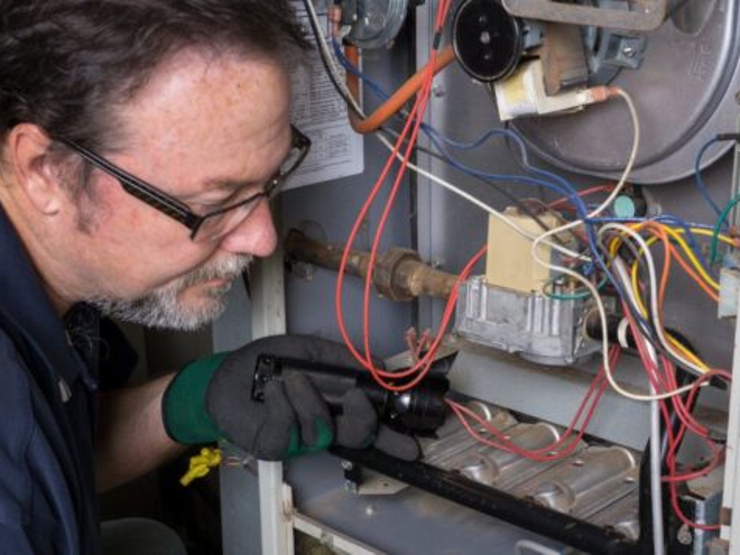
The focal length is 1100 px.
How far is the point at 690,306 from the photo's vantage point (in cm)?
113

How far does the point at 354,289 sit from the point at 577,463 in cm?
40

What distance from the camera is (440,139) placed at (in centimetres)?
130

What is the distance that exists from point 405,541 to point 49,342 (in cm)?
48

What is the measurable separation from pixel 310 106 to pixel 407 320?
0.34 metres

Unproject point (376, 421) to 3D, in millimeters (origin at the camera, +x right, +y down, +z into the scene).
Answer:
(7, 154, 1176)

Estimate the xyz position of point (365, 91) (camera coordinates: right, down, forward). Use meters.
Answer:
(-0.01, -0.22, 1.31)

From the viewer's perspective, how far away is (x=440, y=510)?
1.32 meters

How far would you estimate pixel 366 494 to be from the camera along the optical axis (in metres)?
1.37

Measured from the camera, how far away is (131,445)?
140 centimetres

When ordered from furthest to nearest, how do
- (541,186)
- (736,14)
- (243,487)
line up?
(243,487), (541,186), (736,14)

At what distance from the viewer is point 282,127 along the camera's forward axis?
1.01m

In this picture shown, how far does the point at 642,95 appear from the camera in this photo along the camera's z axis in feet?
3.34

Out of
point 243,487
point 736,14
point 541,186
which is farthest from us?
point 243,487

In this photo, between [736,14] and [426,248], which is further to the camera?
[426,248]

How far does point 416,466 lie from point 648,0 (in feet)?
1.73

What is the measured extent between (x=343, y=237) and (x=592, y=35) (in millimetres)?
456

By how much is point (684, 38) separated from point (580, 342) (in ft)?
0.98

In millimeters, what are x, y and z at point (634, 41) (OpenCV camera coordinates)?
(244, -218, 997)

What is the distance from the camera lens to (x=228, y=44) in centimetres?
95

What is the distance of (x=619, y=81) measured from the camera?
1.03 meters

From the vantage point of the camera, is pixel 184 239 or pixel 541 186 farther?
pixel 541 186
